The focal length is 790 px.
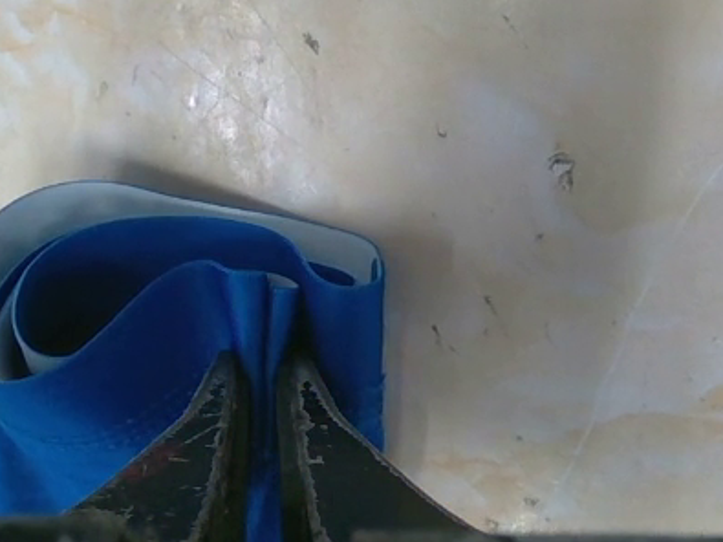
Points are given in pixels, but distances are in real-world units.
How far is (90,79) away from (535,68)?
8.2 centimetres

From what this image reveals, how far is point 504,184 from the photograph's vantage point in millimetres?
126

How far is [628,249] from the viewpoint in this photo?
0.405 feet

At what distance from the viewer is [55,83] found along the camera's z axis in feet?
0.491

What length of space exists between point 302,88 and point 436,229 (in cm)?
3.2

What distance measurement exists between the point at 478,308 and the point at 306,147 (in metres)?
0.040

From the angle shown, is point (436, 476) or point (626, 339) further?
point (436, 476)

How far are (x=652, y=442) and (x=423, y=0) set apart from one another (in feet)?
0.264

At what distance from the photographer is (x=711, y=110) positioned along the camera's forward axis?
112 millimetres

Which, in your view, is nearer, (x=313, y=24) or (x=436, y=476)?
(x=313, y=24)

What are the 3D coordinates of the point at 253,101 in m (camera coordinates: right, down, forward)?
(-0.019, -0.029, 0.136)

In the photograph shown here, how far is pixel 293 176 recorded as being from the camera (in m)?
0.139

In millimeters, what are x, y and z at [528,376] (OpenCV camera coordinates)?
(28, 18, 139)

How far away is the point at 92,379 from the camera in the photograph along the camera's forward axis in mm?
139

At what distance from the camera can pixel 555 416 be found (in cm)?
14.0

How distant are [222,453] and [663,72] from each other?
7.8 cm

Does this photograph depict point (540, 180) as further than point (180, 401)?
No

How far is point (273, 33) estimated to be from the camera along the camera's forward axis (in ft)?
0.425

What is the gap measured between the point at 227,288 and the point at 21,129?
0.201ft

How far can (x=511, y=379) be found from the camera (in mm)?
140

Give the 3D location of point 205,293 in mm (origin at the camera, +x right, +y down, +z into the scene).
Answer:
(-28, 4, 138)
